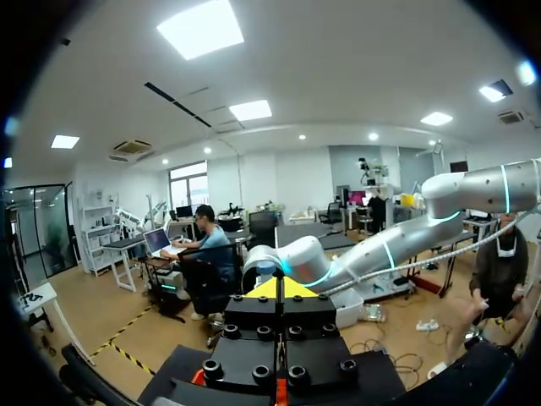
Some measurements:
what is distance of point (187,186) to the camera ~5171 millimetres.
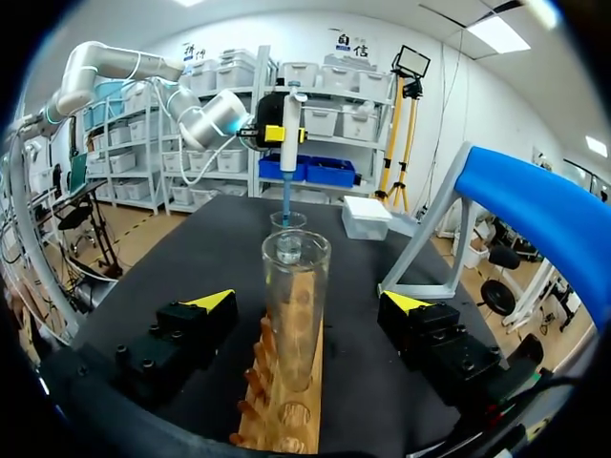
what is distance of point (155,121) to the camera ~1735 millimetres.
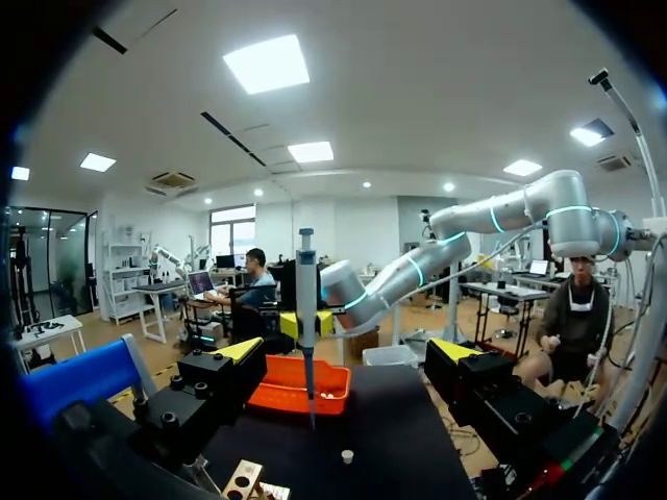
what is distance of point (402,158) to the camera ~3304 millimetres.
